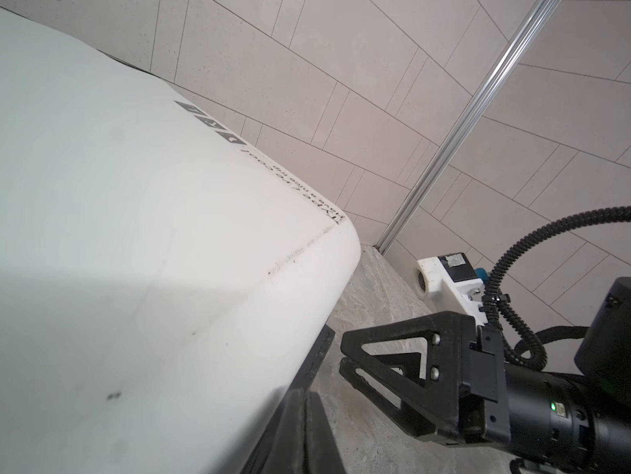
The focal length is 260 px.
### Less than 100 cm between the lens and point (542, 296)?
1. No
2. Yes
2.

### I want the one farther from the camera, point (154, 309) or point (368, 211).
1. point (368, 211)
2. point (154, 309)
1.

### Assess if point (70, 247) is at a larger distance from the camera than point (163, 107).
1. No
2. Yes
1.

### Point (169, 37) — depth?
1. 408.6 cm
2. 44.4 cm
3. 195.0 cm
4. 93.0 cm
2.

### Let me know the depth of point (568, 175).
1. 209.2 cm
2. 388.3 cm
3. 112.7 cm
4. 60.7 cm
4.

